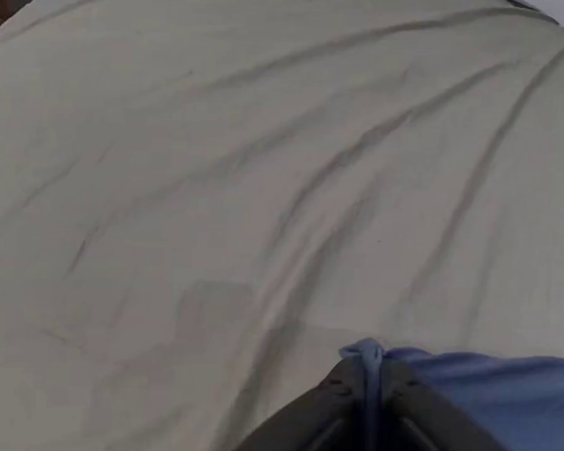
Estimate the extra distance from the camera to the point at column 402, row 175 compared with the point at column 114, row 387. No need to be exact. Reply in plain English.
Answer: About 4 inches.
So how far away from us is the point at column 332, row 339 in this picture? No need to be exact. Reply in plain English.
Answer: Estimated at 10 inches.
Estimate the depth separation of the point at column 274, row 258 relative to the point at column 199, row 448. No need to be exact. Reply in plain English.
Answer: It's 3 inches farther away.
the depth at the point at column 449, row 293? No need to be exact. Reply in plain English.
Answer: Its depth is about 10 inches.
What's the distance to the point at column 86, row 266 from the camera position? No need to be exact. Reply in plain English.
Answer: It's about 11 inches away.
